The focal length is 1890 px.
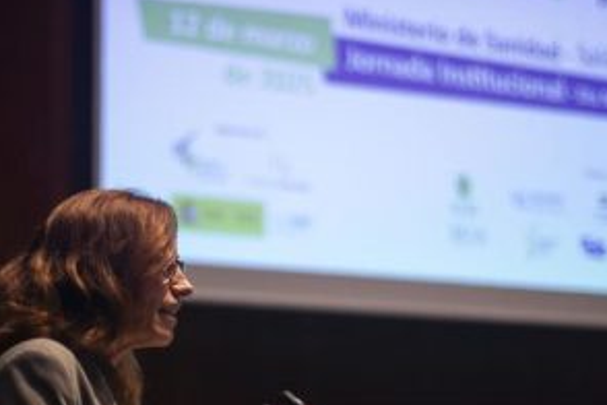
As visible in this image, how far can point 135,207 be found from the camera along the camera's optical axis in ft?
8.45

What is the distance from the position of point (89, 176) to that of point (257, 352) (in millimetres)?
705

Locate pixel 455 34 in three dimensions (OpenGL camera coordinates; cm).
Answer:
(46, 51, -573)

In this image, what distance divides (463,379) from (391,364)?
268 mm

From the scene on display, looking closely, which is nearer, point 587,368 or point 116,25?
point 116,25

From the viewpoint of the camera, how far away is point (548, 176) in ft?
19.0

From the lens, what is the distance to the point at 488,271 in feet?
18.4

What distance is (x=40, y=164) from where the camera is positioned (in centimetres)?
507

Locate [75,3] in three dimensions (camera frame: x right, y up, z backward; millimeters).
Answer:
(-629, 549, -5206)

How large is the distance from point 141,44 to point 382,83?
802 mm

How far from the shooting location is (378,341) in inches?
220

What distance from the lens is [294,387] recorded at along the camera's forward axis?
5413mm

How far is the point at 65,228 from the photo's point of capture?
2549mm

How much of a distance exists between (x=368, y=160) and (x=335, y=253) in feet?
1.01

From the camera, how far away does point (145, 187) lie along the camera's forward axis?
5026 mm

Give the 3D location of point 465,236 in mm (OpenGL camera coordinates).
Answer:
(478, -101, -5576)

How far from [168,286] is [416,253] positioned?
2.95 m

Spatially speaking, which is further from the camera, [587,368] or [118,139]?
[587,368]

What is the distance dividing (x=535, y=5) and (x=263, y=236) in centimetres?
134

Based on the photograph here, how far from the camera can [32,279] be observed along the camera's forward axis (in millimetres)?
2526
